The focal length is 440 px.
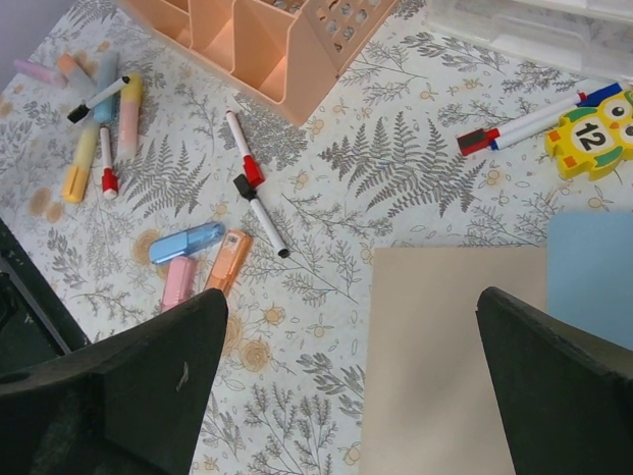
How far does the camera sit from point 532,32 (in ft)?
1.14

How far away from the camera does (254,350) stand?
0.40 meters

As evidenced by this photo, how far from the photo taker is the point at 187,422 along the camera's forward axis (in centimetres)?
11.7

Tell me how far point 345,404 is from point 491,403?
0.372ft

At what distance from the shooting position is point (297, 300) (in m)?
0.40

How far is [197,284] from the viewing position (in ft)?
1.47

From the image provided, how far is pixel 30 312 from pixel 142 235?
170 millimetres

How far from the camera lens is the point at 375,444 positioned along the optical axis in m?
0.31

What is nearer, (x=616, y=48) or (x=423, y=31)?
(x=616, y=48)

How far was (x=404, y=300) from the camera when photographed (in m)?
0.34

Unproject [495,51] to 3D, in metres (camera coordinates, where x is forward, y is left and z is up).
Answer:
(0.388, -0.163, 0.169)

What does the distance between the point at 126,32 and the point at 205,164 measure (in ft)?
0.97

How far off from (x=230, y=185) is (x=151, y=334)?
38.1 cm

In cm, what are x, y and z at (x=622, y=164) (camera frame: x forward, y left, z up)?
(31.2, -23.0, 5.5)

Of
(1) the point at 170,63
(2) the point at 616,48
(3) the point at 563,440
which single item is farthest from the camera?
(1) the point at 170,63

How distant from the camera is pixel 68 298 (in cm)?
52.2

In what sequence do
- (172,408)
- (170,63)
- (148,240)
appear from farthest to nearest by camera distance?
(170,63)
(148,240)
(172,408)

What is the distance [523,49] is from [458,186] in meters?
0.14

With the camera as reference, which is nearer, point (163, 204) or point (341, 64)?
point (341, 64)

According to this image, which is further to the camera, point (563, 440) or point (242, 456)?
point (242, 456)

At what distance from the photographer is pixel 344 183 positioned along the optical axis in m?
0.41

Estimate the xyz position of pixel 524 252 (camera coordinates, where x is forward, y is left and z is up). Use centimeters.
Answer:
(31.9, -15.7, -1.1)

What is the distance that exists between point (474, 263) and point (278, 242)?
0.581 feet
